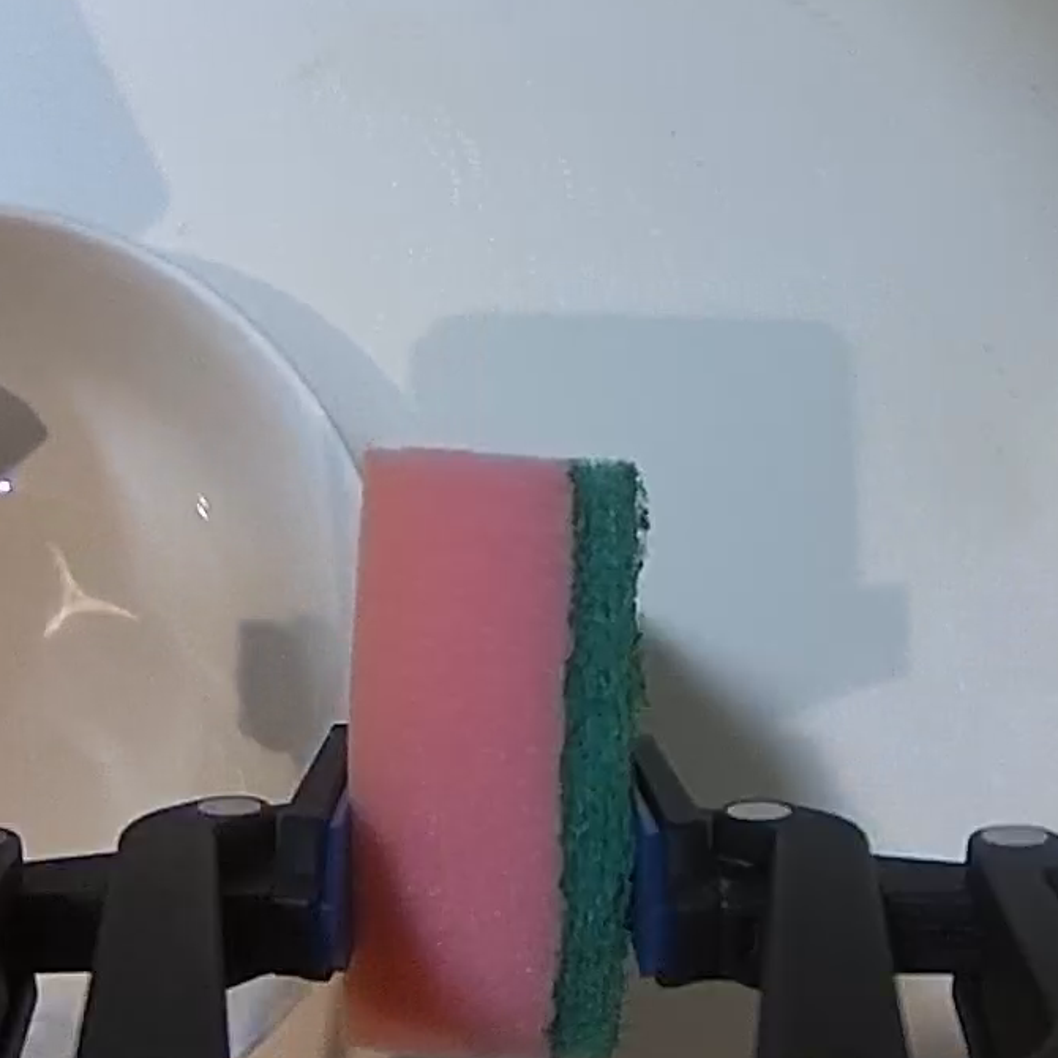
Would taping a card over the right half of the image leave the white bowl at pixel (48, 591) mostly uncovered?
Yes.
Moving sideways, through which edge could the white bowl at pixel (48, 591) leave the frame only after the longer trip: left or right?
Right.
